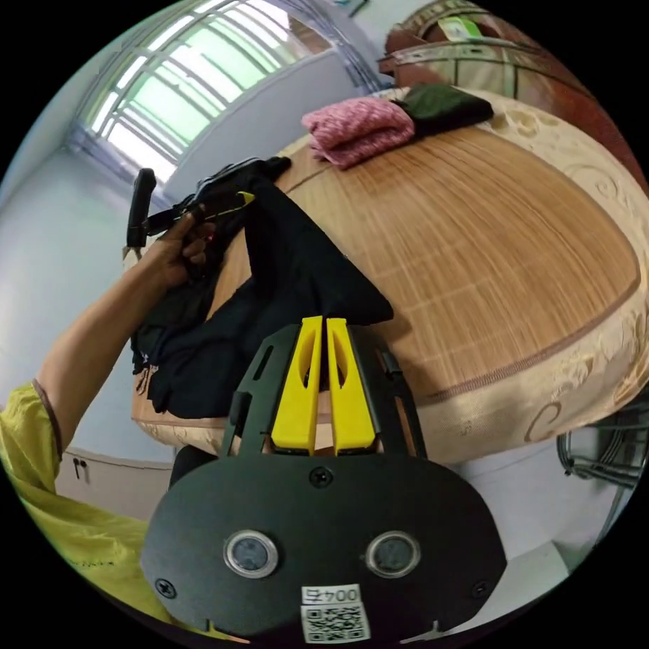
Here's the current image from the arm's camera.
Input: Which is farther from the spot the photo was taken from, point (448, 187) or point (211, 339)?
Output: point (211, 339)
Input: Depth check: is point (252, 318) in front of point (462, 410) from the camera's point of view?
Output: no
Input: Please tell me the depth of point (391, 297) as seen from the camera. Give it in cm. Roughly is fine.
Output: 30
Input: what depth is point (455, 409) at
Give it in cm. Roughly is fine.
Output: 19
Input: Estimate how far from the lens point (315, 183) is. Give it in cm. Roughly is fine.
Output: 64
